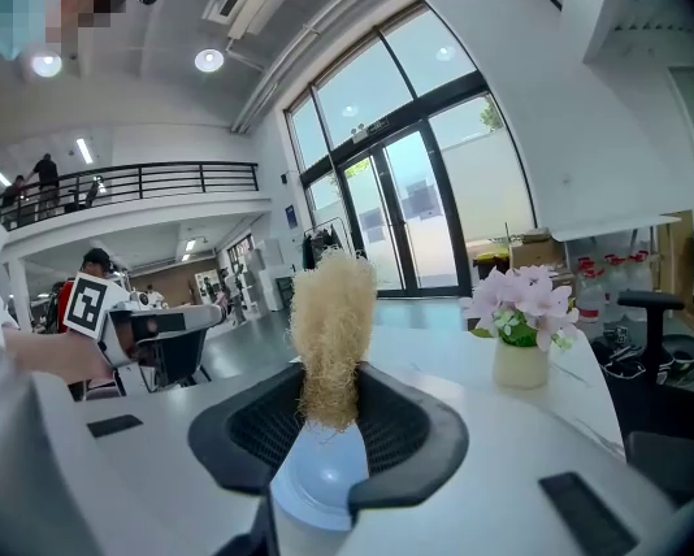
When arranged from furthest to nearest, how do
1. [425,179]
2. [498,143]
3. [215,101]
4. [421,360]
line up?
1. [215,101]
2. [425,179]
3. [498,143]
4. [421,360]

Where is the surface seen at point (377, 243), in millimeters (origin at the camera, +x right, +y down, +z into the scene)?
(498, -555, 3141)

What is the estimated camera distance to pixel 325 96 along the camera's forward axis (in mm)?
2822

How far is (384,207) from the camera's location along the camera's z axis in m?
2.870

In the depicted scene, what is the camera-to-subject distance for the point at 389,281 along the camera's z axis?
10.454 ft

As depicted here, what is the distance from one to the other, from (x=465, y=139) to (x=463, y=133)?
0.094 metres

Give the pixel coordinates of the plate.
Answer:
(322, 480)

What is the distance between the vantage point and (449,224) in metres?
2.360

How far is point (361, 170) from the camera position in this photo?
2.920m

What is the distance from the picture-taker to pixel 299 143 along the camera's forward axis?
3.543m

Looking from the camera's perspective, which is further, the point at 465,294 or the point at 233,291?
the point at 233,291

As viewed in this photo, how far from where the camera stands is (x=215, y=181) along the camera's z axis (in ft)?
11.267

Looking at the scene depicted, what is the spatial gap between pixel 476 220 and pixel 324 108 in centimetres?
327.6

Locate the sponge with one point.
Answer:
(330, 326)

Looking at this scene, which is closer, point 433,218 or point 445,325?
point 445,325

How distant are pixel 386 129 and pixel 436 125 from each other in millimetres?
713

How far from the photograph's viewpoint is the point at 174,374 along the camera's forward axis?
0.182m

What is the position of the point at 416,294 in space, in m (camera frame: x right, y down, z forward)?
(1.058, 0.252, 2.933)

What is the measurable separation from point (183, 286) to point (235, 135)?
4.817 m
